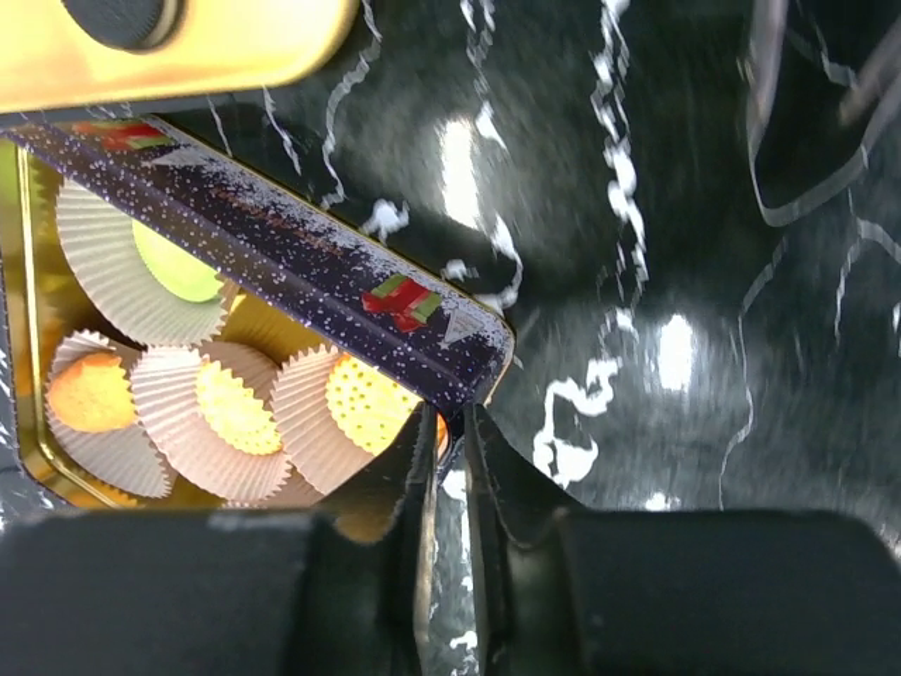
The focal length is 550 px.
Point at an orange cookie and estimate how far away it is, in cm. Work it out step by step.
Pixel: (89, 397)
Edges: (80, 360), (98, 432)
Size in pixels = sqrt((98 - 80)^2 + (432 - 360)^2) = 74 px
Physical size ≈ 3.1 cm
Distance from the camera = focal length * physical size / size in pixels = 550 * 3.1 / 74 = 23.0 cm
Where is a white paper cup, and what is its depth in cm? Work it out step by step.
Pixel: (151, 316)
Edges: (57, 230), (217, 333)
Size in pixels = sqrt((217 - 57)^2 + (333 - 230)^2) = 190 px
Physical size ≈ 6.6 cm
Distance from the camera = focal length * physical size / size in pixels = 550 * 6.6 / 190 = 19.1 cm
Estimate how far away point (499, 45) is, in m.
0.15
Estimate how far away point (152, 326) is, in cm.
21.0
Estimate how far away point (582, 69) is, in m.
0.15
